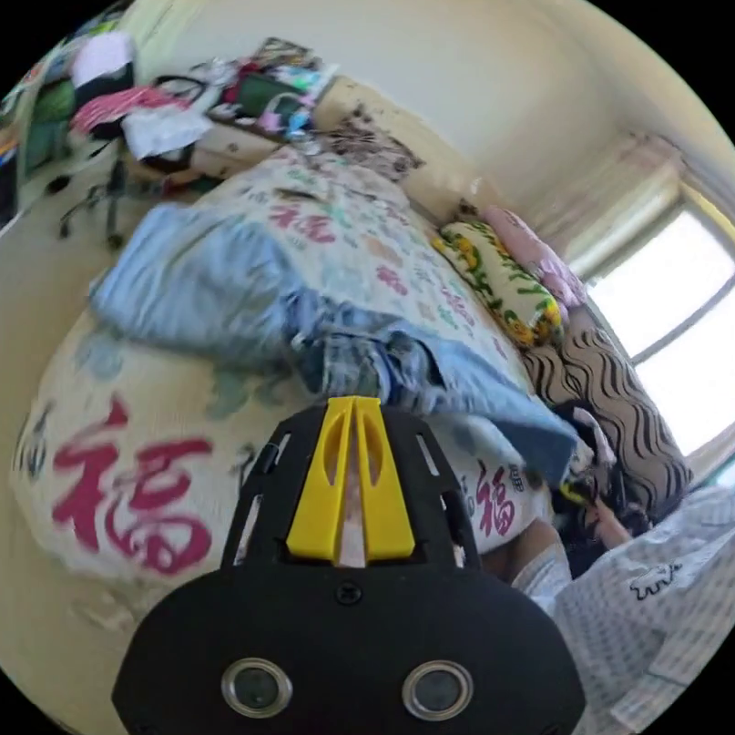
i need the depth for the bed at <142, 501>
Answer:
About 15.5cm
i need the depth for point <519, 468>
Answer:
About 60.2cm
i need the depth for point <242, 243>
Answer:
About 33.8cm
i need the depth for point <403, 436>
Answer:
About 9.5cm
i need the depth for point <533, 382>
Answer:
About 120.9cm
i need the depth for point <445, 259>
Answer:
About 135.6cm
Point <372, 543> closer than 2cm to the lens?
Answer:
Nope
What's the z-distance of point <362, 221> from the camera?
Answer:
About 93.0cm
